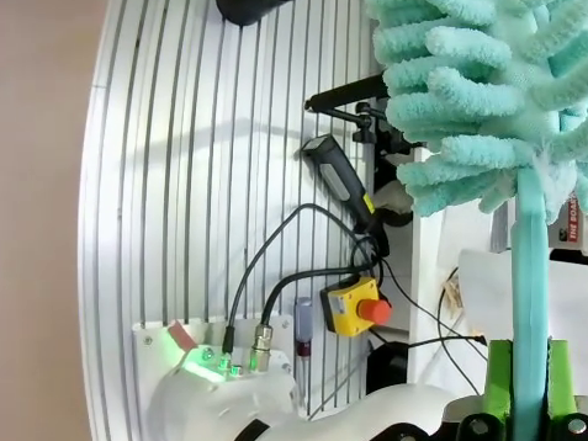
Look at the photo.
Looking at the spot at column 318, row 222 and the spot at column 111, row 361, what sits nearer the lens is the spot at column 111, row 361.
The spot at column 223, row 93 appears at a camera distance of 55.6 cm.
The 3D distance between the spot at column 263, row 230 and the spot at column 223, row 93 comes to 18.8 cm.
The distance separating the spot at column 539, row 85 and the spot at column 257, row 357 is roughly 49.5 cm.
